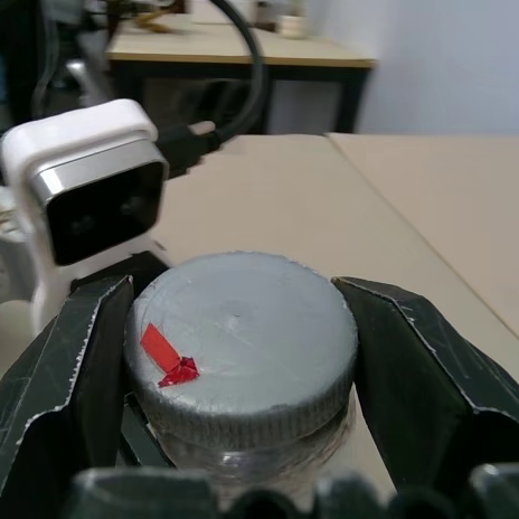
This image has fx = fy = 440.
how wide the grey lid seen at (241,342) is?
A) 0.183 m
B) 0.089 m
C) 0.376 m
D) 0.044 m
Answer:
D)
